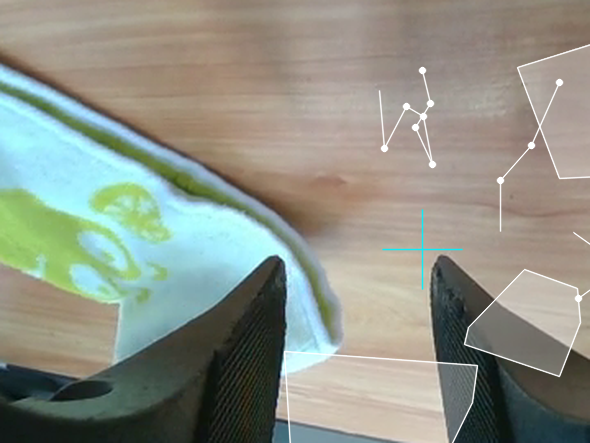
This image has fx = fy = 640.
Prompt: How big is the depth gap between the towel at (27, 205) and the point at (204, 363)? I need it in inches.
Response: Approximately 6.3 in.

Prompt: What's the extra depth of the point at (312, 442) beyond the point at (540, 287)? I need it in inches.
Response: 10.0 in farther.

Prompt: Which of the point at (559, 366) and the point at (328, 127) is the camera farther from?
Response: The farther one is the point at (328, 127).

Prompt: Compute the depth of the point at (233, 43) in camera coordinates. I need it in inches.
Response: I'd say 6.3 in.

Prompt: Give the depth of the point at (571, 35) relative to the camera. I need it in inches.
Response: Approximately 4.9 in.

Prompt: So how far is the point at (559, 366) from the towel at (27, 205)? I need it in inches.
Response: Straight line: 8.4 in.

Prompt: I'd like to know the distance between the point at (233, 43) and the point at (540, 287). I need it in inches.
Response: The distance is about 5.0 in.

